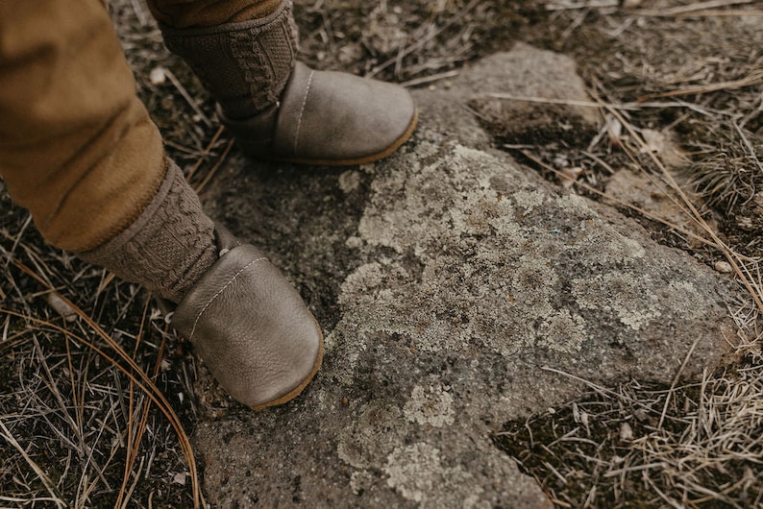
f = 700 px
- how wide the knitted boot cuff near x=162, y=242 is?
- 5.7 cm
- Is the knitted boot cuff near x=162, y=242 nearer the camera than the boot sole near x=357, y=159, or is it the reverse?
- The knitted boot cuff
